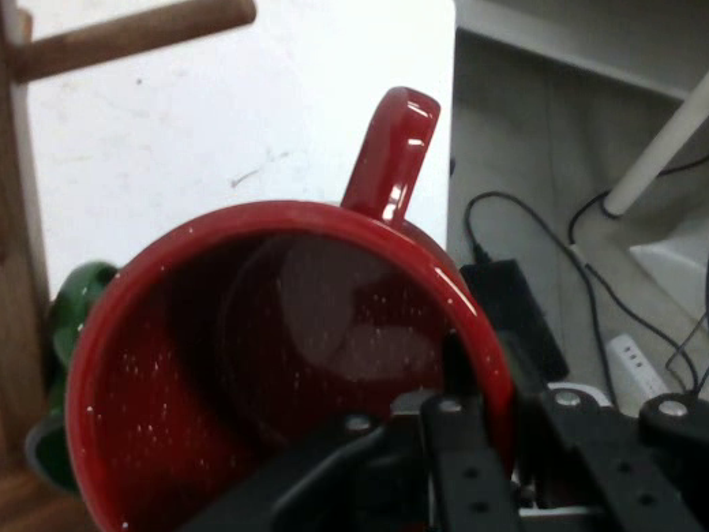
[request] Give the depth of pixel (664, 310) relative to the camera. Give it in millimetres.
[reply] 1293 millimetres
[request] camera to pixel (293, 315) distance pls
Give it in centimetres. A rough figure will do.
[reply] 24 centimetres
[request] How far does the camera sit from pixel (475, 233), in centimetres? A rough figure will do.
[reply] 127 centimetres
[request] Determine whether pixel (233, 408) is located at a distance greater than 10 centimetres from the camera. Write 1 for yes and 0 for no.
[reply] 1
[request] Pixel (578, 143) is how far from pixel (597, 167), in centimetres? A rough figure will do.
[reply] 5 centimetres
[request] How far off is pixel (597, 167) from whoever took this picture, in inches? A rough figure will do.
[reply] 56 inches
